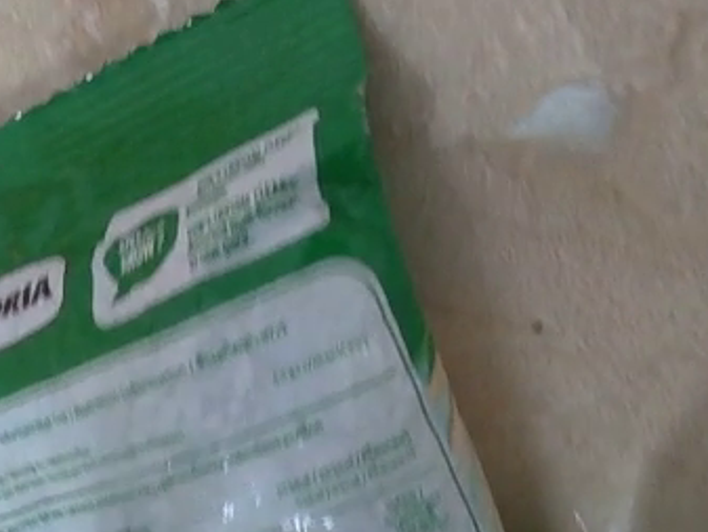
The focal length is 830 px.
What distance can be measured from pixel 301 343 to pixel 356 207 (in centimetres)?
1.4

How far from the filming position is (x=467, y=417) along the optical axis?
0.10m

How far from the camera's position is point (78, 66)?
102 mm

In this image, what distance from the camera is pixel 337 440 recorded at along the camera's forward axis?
81 mm

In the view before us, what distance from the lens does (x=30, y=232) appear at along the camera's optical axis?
0.319ft

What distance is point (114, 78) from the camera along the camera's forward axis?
97 millimetres

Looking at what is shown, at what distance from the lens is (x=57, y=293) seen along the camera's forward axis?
0.295ft

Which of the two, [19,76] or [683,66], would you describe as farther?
[19,76]

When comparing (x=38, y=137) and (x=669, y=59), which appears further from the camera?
(x=38, y=137)

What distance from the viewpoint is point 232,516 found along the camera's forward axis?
83mm

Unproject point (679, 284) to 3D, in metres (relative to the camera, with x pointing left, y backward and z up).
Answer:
(-0.033, -0.084, -0.002)

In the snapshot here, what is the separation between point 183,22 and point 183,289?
0.105 feet

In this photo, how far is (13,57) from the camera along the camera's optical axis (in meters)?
0.10

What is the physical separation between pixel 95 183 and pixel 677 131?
0.06 m

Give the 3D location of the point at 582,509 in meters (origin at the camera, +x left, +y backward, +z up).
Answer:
(-0.027, -0.096, -0.029)

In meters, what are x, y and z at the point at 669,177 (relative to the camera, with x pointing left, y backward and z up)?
(-0.031, -0.082, 0.009)

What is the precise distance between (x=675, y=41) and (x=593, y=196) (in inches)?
0.64

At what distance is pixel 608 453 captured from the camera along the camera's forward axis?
0.09m

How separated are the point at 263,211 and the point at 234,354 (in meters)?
0.01
